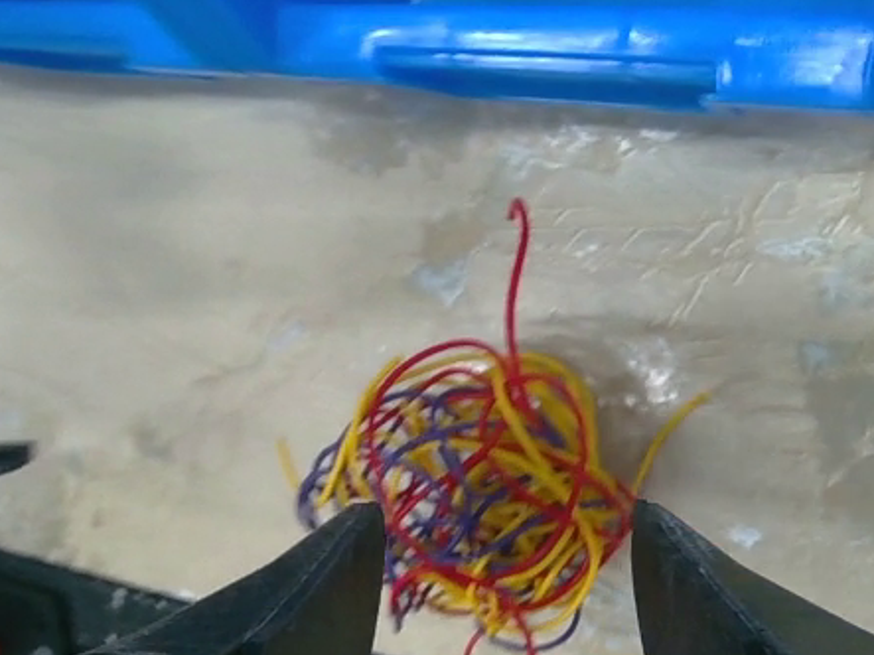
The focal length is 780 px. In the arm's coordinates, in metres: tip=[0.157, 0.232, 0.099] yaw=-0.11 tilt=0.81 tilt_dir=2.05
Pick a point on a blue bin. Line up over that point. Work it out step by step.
Blue bin: pixel (667, 26)
Where the gripper would land: (653, 433)
Error right in the picture ~ 0.020 m
Error up in the picture ~ 0.090 m
Picture right, in the arm's axes = (cos(yaw), sin(yaw)) = (cos(-0.11), sin(-0.11)) = (0.994, -0.110)
Picture up, in the arm's axes = (-sin(yaw), cos(yaw)) = (0.110, 0.994)
Move = error right * picture right + error up * picture up = 0.020 * (0.994, -0.110) + 0.090 * (0.110, 0.994) = (0.030, 0.087) m
Target = tip + move = (0.157, 0.232) + (0.030, 0.087) = (0.187, 0.319) m
Distance to move = sqrt(0.030**2 + 0.087**2) = 0.092 m
Lined up to begin with (within 0.02 m)? 0.092 >= 0.02, so no
